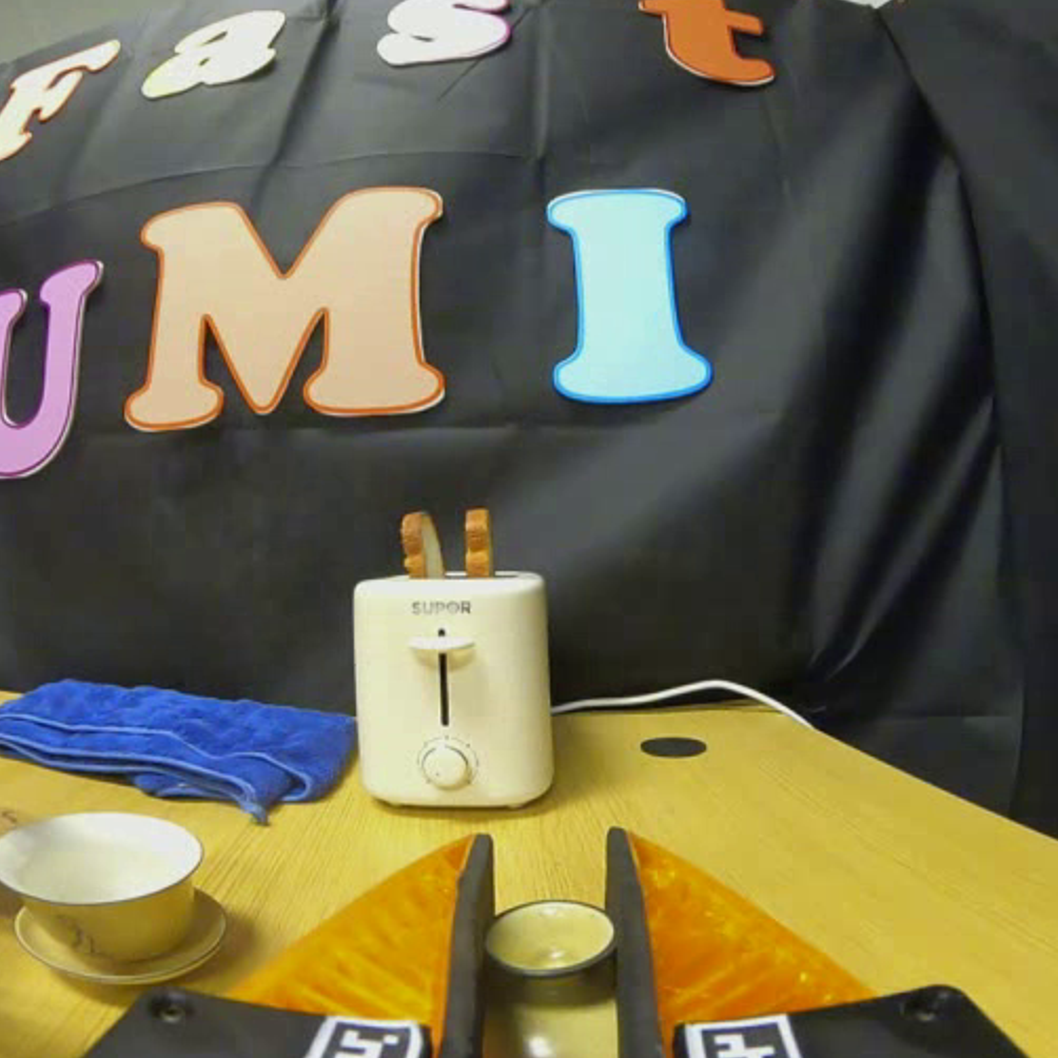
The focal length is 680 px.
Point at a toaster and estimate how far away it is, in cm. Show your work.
Pixel: (454, 688)
Edge pixels: (354, 666), (548, 658)
Span in the image = √((548 − 354)² + (666 − 658)²) = 194 px
Actual span ≈ 12.9 cm
Distance = focal length × actual span / span in the image = 680 × 12.9 / 194 = 45.2 cm
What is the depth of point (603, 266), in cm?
74.1
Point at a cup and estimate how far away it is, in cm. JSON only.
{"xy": [95, 877], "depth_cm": 19.4}
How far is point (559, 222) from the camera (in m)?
0.751
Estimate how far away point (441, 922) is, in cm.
10.3
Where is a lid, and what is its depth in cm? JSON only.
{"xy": [551, 938], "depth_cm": 11.0}
